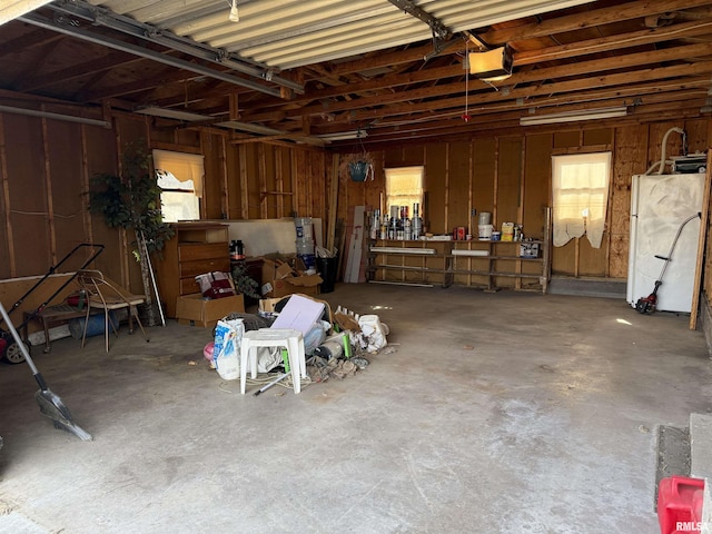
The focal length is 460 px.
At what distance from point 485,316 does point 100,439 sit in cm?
465

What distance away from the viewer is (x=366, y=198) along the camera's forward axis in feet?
31.3

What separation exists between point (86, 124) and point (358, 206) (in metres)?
5.19

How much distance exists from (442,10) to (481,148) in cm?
591

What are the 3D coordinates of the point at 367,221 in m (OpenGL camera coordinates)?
(0.24, 0.92, -9.38)

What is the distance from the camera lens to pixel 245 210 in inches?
309

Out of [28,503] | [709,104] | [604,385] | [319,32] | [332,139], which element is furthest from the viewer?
[332,139]

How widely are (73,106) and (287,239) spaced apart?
12.5 ft

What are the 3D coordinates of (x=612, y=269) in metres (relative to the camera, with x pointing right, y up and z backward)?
(4.18, -0.05, -7.52)

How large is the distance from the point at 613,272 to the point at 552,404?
5.19 metres

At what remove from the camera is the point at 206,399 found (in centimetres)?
342

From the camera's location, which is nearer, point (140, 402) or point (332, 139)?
point (140, 402)

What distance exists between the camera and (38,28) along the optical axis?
12.7 ft

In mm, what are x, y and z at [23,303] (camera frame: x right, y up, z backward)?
(-3595, -391, -5000)

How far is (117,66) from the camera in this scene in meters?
4.52

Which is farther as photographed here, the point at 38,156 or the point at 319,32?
the point at 38,156

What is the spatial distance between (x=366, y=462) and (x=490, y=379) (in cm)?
160

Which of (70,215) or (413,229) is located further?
(413,229)

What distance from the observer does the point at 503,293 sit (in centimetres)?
795

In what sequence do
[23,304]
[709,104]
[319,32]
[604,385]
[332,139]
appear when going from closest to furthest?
[319,32] → [604,385] → [23,304] → [709,104] → [332,139]

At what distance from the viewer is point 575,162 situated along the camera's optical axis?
7.57m

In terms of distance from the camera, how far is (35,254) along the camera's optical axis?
17.3ft

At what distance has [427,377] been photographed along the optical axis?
381 centimetres
